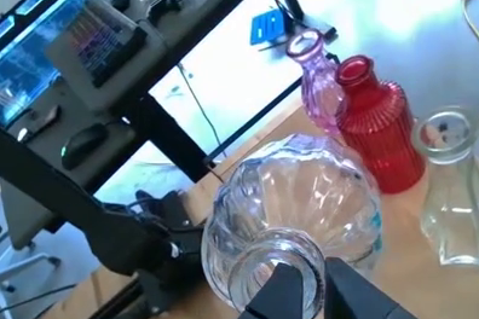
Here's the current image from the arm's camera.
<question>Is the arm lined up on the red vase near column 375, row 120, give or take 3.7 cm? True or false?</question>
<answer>false</answer>
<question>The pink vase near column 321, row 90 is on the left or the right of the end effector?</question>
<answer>right</answer>
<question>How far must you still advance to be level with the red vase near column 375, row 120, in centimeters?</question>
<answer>~20.9 cm</answer>
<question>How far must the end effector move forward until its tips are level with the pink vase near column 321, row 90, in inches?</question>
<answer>~12.1 in</answer>
